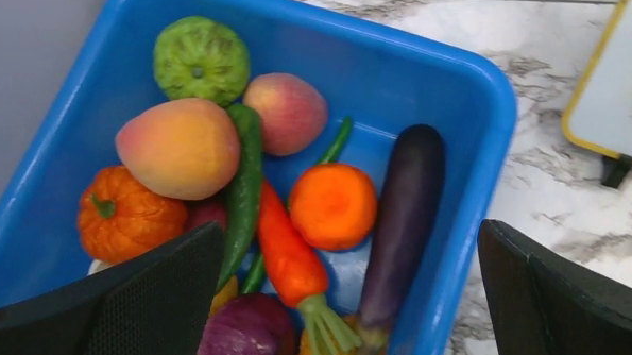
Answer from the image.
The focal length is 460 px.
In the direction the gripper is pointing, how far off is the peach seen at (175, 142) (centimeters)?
12.6 cm
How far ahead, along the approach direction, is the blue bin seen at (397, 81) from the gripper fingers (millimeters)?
199 mm
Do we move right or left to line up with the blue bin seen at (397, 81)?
Right
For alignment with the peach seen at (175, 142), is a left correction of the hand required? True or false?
True
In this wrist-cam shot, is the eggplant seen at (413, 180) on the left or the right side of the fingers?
Right
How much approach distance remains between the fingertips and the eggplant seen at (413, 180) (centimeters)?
15.3 cm
